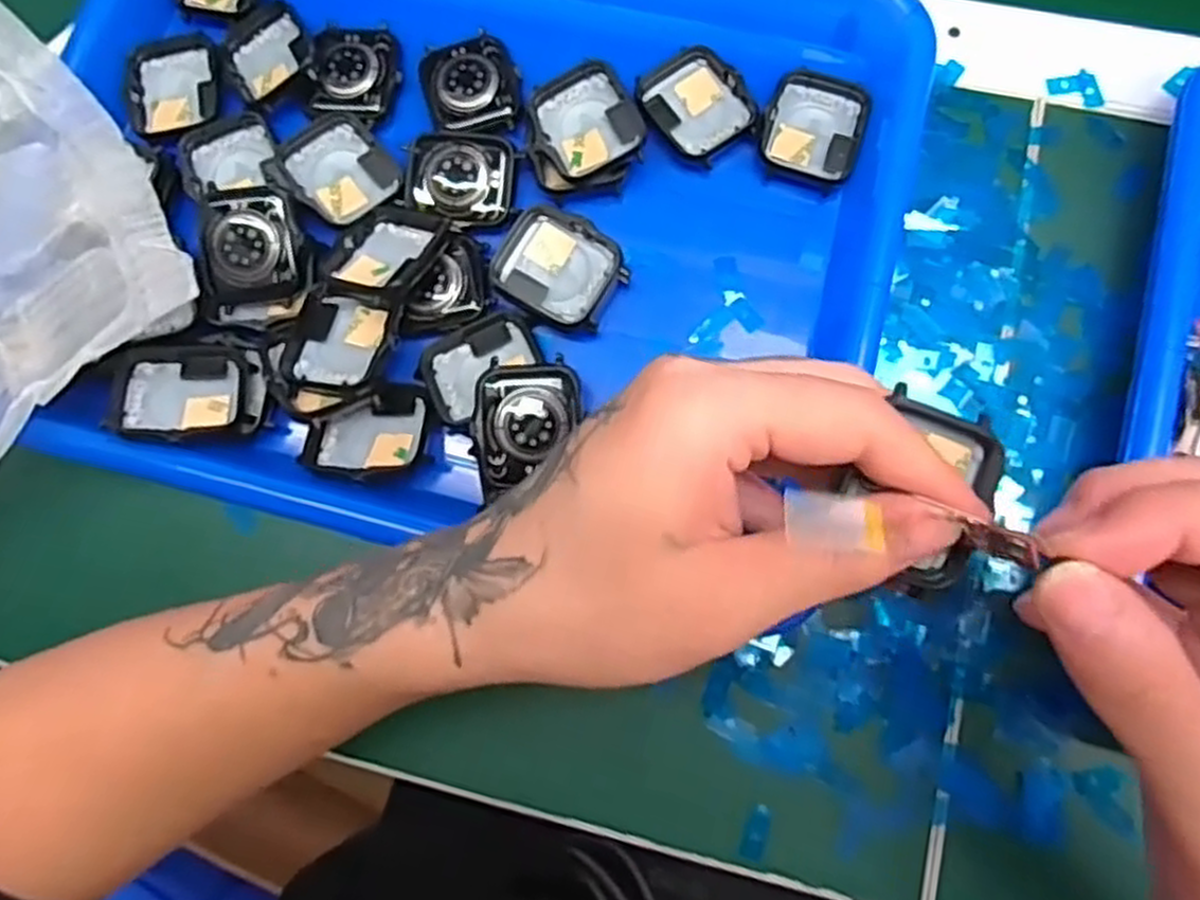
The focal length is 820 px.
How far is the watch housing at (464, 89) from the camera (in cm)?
33.0
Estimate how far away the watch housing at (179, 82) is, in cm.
34.5
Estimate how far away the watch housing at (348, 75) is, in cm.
33.2
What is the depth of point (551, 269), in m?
0.30
